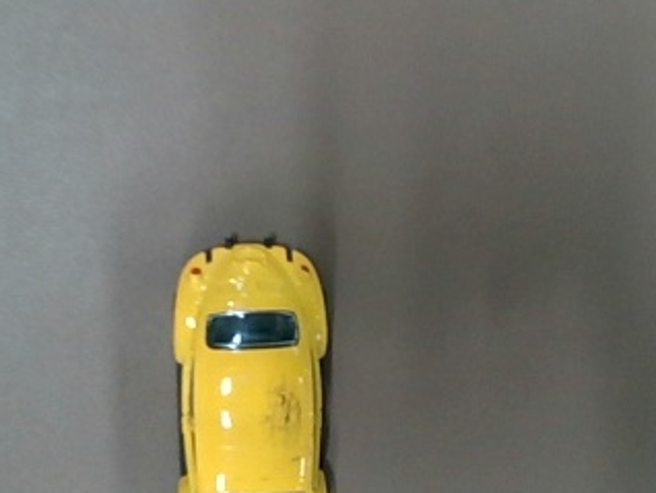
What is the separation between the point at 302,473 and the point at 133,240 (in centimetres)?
8.8

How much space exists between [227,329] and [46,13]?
0.109 meters

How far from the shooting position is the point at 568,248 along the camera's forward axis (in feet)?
0.884

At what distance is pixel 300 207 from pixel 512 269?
7.4 cm

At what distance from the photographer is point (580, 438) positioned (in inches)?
11.06

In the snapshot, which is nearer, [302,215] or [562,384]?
[302,215]

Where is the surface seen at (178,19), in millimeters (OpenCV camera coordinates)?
(-45, -69, 242)

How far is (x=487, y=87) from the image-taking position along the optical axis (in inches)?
10.14

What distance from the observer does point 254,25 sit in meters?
0.245

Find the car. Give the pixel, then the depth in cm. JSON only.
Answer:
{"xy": [250, 409], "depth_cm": 22.3}

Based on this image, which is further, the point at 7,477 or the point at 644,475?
the point at 644,475

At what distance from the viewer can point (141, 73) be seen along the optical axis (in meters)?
0.243

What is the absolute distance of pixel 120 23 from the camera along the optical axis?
23.9cm

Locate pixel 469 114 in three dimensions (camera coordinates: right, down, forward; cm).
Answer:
(4.5, -4.3, 25.8)

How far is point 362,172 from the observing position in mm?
256

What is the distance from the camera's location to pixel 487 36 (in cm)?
25.5

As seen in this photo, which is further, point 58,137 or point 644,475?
point 644,475

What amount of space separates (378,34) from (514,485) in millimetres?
161
